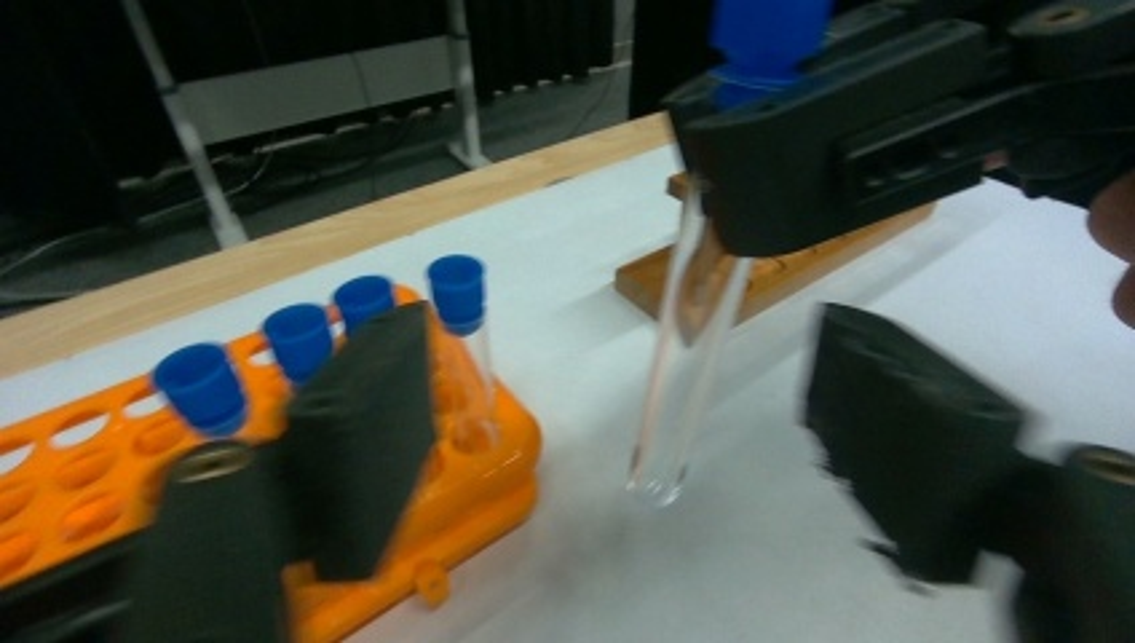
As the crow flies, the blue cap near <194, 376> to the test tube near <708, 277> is 0.114 m.
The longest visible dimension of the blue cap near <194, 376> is 0.022 m.
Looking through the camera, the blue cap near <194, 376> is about 0.130 m away.
